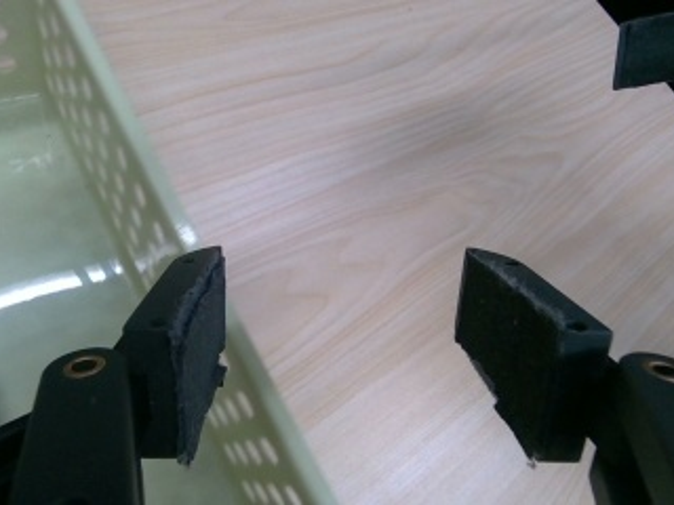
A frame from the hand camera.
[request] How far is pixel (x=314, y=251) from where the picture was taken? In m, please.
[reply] about 0.244 meters
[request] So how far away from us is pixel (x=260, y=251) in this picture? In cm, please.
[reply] about 23.2 centimeters
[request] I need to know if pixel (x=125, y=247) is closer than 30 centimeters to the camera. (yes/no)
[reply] yes
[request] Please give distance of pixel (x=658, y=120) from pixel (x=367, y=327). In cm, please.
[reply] about 37.4 centimeters
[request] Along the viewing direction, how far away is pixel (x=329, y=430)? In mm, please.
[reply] about 212 millimeters
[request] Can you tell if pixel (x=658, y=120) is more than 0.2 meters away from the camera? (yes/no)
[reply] yes
